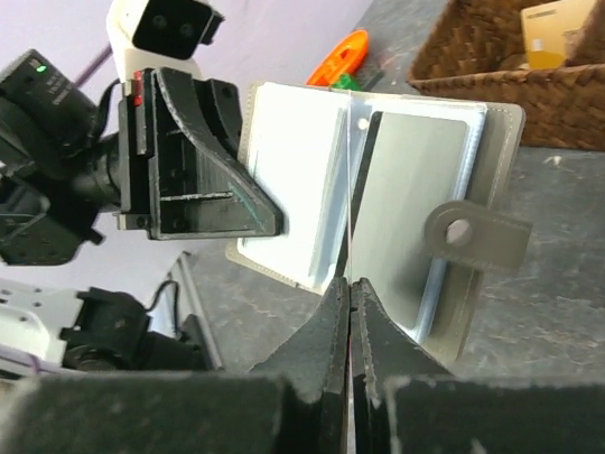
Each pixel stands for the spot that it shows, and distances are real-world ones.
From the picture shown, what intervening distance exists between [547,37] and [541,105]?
9.2cm

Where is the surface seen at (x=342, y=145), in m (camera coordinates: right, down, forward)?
(0.019, -0.037, 0.222)

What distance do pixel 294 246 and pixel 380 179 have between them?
2.50 inches

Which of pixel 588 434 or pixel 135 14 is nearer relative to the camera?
pixel 588 434

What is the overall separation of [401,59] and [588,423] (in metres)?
0.597

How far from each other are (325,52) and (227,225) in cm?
64.6

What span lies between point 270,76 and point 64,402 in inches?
32.64

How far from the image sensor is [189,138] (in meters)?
0.277

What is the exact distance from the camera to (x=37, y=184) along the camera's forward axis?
360mm

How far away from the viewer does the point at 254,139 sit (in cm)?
26.9

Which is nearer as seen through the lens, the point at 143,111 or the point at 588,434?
the point at 588,434

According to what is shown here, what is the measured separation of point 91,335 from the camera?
50.6 cm

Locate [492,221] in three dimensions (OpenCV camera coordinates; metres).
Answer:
(0.066, -0.002, 0.162)

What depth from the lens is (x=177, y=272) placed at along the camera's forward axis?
2.752 ft

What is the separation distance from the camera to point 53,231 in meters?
0.376

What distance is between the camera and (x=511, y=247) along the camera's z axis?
6.49 inches

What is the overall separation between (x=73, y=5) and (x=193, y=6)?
505mm

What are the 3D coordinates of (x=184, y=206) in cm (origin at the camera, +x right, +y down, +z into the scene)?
(-6.8, -1.2, 29.3)

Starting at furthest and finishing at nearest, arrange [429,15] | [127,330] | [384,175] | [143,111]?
[429,15], [127,330], [143,111], [384,175]

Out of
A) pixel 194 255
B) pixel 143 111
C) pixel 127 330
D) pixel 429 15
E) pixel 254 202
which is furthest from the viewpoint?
pixel 194 255

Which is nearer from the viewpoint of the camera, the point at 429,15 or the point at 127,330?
the point at 127,330

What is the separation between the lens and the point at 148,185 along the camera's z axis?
0.302 meters

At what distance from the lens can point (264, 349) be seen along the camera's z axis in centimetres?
50.1
